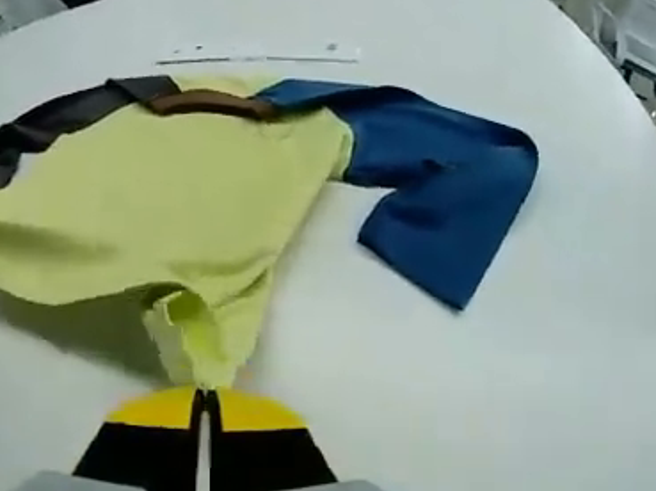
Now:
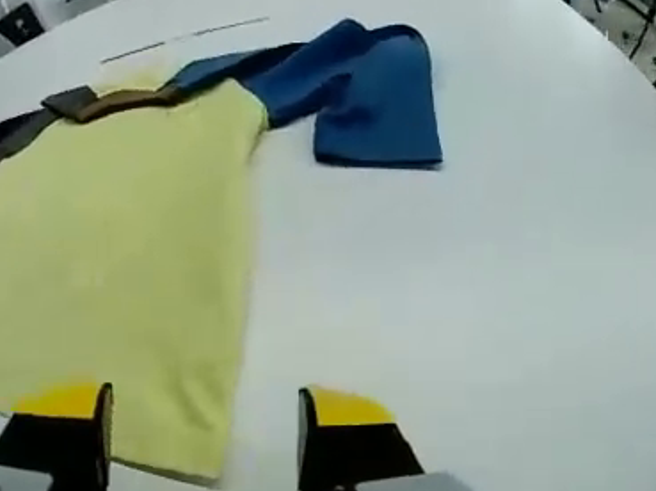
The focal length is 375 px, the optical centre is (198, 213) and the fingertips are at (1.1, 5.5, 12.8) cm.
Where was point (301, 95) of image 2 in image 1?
[388, 161]
